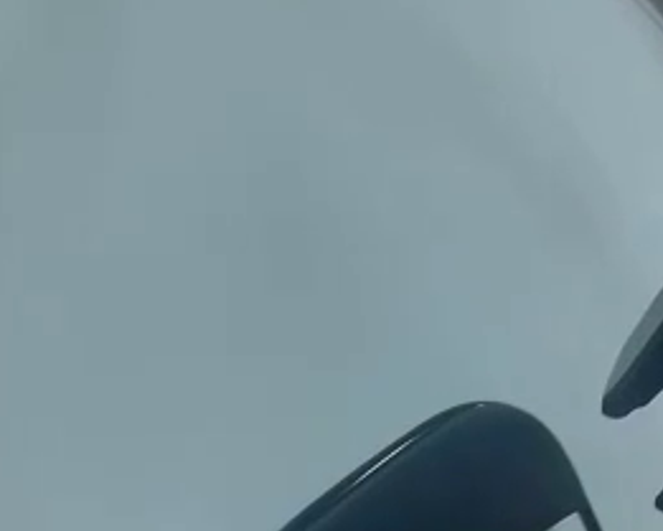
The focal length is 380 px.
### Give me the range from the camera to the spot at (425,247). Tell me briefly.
It's 404 millimeters away.

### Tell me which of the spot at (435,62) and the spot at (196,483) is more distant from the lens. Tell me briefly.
The spot at (435,62), by depth.

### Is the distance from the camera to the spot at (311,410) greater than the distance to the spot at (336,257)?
No.

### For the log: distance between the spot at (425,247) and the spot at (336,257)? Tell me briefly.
I'd say 103 millimeters.

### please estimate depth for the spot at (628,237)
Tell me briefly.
Approximately 675 millimeters.

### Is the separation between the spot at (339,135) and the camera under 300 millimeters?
No.

